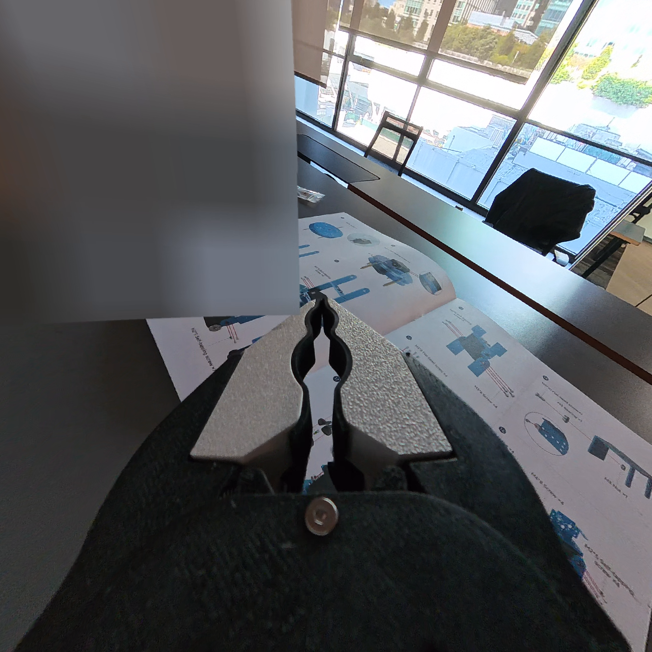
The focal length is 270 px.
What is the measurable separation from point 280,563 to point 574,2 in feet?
12.54

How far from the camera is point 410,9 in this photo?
2.92 meters

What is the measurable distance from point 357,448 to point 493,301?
12.55 inches

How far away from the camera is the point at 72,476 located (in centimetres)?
13.3

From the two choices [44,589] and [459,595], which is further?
[44,589]

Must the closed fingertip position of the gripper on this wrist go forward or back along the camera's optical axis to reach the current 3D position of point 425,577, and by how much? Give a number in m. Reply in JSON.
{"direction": "back", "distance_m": 0.110}

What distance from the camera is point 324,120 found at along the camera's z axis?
426.7 centimetres

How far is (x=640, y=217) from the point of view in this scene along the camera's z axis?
2696mm

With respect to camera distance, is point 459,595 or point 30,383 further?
point 30,383

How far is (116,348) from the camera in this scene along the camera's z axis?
183mm

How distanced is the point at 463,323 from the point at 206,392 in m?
0.26

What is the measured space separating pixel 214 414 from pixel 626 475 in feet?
0.94

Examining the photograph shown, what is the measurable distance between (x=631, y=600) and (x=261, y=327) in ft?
0.86

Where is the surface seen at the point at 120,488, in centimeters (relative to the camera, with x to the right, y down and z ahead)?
(-4.4, 3.4, 5.8)

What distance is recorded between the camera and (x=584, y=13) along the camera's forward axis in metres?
2.08

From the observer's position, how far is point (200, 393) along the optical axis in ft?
0.26

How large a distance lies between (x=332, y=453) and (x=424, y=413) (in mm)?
106

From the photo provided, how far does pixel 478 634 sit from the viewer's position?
0.04 m

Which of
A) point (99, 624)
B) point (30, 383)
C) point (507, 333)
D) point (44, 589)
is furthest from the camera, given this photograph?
point (507, 333)

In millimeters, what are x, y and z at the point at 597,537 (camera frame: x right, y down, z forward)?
(162, 126, 163)

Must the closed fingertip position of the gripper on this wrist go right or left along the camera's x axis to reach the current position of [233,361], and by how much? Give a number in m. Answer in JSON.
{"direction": "left", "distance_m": 0.030}

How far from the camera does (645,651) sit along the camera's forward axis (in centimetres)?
13.2

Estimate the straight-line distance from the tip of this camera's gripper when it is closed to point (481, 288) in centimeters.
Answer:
26.6

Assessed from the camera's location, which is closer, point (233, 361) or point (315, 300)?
point (233, 361)

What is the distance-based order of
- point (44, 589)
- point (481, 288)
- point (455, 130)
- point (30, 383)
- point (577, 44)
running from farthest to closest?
point (455, 130) → point (577, 44) → point (481, 288) → point (30, 383) → point (44, 589)

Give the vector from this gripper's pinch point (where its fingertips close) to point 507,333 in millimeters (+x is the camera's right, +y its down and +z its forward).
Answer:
(187, 21, 126)

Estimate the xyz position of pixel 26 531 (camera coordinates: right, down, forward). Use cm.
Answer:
(-12.8, 8.8, 11.7)
